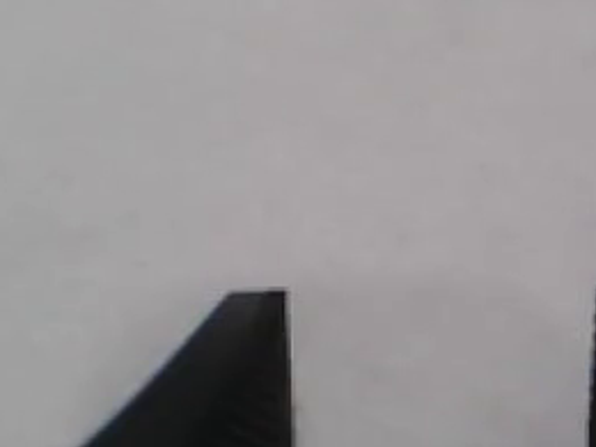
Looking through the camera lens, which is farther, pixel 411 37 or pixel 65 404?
pixel 411 37

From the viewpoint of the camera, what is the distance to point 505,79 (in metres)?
0.231

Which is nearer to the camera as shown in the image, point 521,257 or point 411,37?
point 521,257

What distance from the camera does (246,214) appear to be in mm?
221

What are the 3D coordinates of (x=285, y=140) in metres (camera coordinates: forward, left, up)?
(0.228, 0.003, 0.016)

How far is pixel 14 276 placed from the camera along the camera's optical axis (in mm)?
219

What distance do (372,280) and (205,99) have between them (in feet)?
0.177

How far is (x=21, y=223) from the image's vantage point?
0.735 feet

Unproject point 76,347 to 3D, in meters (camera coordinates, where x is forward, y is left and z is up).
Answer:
(0.211, 0.038, -0.021)

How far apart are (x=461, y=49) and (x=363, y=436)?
0.085 m

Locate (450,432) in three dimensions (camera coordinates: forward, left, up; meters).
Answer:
(0.197, -0.026, -0.035)

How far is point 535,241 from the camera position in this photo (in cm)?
21.2

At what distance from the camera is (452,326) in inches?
8.09

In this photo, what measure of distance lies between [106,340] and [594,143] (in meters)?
0.100

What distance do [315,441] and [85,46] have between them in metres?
0.099

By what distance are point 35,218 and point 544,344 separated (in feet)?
0.322

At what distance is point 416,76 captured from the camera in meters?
0.234

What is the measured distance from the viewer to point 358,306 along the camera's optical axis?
0.209m

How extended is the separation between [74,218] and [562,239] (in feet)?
0.304

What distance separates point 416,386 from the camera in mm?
201
